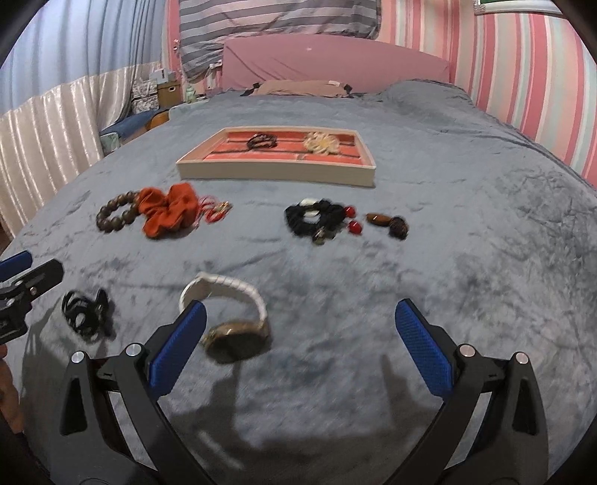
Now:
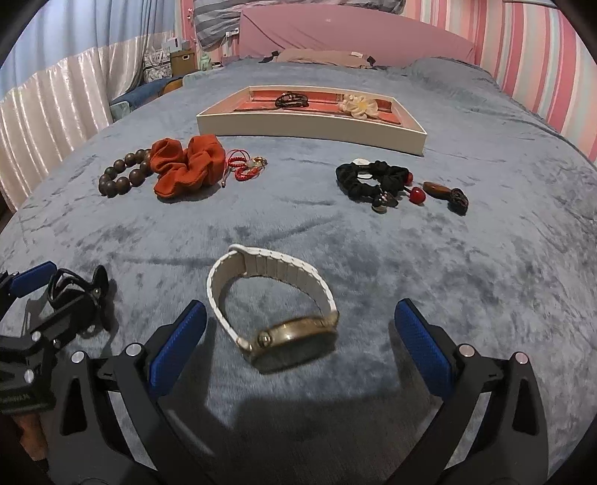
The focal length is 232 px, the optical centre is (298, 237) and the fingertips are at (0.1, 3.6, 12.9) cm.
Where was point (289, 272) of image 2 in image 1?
[238, 293]
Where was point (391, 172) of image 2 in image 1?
[330, 209]
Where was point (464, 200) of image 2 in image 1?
[403, 227]
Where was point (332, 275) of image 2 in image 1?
[271, 296]
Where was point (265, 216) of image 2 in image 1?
[226, 252]
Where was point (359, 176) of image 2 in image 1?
[306, 214]
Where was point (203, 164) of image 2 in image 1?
[179, 211]
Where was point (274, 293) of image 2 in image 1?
[229, 308]
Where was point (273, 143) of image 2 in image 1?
[239, 186]
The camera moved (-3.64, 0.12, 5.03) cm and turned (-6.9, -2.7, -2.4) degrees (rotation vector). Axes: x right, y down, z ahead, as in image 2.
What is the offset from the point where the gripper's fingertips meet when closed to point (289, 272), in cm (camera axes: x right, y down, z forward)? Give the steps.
Match in image 1: (238, 293)
Lens distortion: too large to triangulate
Estimated depth ≈ 13.6 cm
Right of the camera = (x - centre x) · depth / focal length = (289 - 298) · 13.6 / 232 = -0.5 cm
Down from the camera = (y - centre y) · depth / focal length = (272 - 237) · 13.6 / 232 = 2.1 cm
Offset = (right, down, depth) - fingertips = (-0.5, 2.1, 13.6) - (0.1, 3.6, 12.9) = (-0.6, -1.5, 0.7) cm
Would closing now pinch that exact spot? maybe
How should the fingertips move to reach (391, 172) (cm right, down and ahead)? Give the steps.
Match in image 1: (330, 209)
Lens distortion: too large to triangulate
Estimated depth ≈ 20.1 cm
Right of the camera ≈ 8.8 cm
Down from the camera ≈ -6.2 cm
Offset = (right, down, depth) - fingertips = (8.8, -6.2, 20.1) - (0.1, 3.6, 12.9) = (8.7, -9.8, 7.2) cm
Would closing now pinch that exact spot? no
